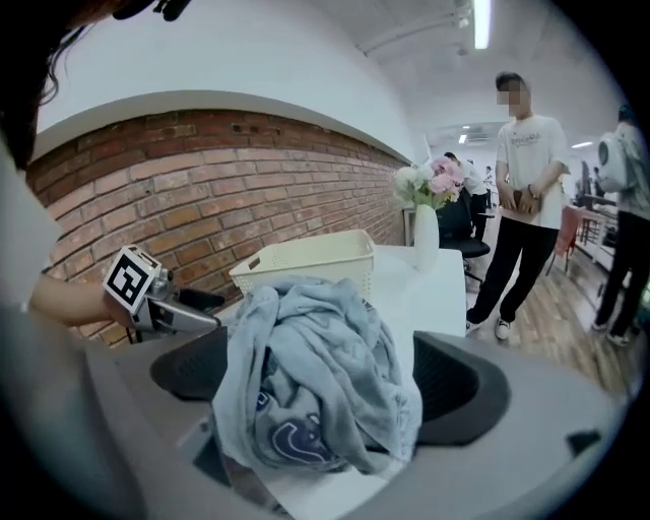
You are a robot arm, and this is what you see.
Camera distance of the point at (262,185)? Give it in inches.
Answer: 21.3 inches
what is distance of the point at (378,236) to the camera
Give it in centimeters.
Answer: 131.3 centimeters
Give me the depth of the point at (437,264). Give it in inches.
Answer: 17.0 inches
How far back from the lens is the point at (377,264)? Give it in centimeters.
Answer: 53.9 centimeters
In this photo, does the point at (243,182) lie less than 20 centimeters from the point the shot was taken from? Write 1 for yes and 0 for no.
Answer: 0
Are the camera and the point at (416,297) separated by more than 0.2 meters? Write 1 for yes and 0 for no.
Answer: 1
